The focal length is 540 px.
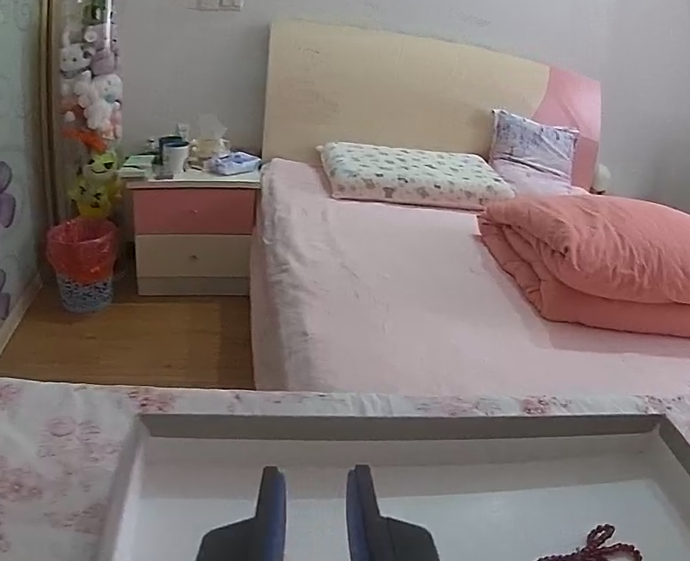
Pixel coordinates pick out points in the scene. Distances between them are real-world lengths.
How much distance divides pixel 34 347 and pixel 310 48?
146.0 centimetres

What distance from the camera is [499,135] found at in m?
2.080

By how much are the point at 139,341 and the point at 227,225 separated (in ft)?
1.660

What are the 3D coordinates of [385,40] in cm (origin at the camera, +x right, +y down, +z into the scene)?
(16.4, -94.6, 195.3)

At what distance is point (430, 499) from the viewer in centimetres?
25.8

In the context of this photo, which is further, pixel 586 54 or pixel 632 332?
pixel 586 54

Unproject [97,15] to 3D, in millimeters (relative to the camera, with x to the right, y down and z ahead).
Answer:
(-853, -981, 1602)

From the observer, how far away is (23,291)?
67.58 inches

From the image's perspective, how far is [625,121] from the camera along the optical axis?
7.568 feet

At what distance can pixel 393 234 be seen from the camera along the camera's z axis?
151.4cm

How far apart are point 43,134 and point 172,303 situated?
87.5cm

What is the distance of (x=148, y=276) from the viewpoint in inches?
73.60

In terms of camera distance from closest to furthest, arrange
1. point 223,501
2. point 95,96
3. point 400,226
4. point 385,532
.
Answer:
point 385,532, point 223,501, point 400,226, point 95,96

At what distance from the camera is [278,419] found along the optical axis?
0.847 ft

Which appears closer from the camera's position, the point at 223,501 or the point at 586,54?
the point at 223,501

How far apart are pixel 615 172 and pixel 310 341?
213.8 cm

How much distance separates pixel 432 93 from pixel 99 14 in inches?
51.36

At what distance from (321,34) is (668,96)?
5.839 ft

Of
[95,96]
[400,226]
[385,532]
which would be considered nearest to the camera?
[385,532]

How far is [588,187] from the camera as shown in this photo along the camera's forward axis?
2.244m

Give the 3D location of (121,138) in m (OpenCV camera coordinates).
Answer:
(-0.881, -0.594, 1.967)

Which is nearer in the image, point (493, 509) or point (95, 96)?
point (493, 509)

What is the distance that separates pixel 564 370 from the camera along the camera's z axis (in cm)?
99.0
